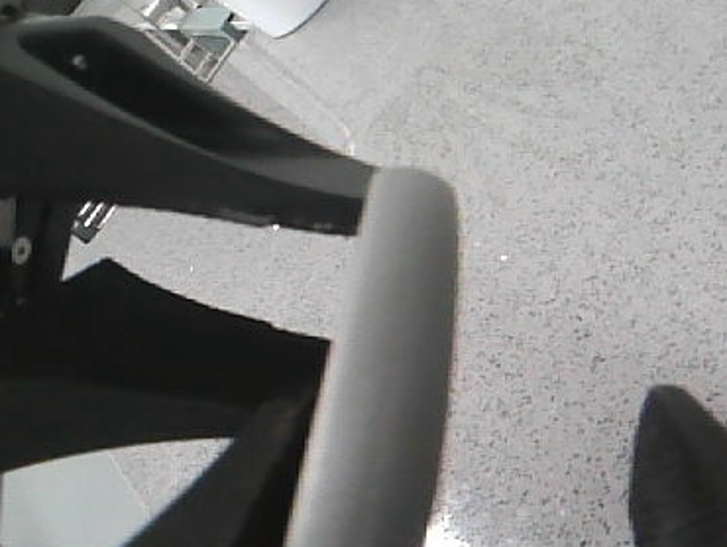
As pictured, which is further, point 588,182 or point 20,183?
point 588,182

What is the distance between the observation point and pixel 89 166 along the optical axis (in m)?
0.150

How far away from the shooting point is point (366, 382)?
84mm

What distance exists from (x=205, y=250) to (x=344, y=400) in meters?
0.871

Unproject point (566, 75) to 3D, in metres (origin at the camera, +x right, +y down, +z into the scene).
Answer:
(0.137, -0.134, 0.635)

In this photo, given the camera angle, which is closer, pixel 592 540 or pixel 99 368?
pixel 99 368

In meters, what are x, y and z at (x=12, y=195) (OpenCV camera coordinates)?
(-0.053, -0.012, 0.155)

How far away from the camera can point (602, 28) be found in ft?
2.080

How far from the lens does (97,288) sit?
0.611 ft

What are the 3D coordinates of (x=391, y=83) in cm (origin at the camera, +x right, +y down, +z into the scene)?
(2.4, -16.6, 83.8)

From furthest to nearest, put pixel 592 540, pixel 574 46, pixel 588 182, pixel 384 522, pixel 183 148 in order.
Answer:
pixel 574 46
pixel 588 182
pixel 592 540
pixel 183 148
pixel 384 522

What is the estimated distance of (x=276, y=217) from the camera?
0.484ft

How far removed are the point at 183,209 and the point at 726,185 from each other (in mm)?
384

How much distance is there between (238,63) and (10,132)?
1.101 meters

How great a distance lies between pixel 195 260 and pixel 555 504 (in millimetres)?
566

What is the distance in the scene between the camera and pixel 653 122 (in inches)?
21.20

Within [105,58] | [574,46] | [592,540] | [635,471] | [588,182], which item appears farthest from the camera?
[574,46]

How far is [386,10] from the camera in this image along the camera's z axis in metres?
0.949

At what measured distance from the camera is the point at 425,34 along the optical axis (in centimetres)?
84.5

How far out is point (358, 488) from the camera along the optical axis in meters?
0.080

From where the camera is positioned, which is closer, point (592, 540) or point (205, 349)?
point (205, 349)

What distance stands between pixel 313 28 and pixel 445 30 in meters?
0.297

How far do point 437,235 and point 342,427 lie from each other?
0.024 meters
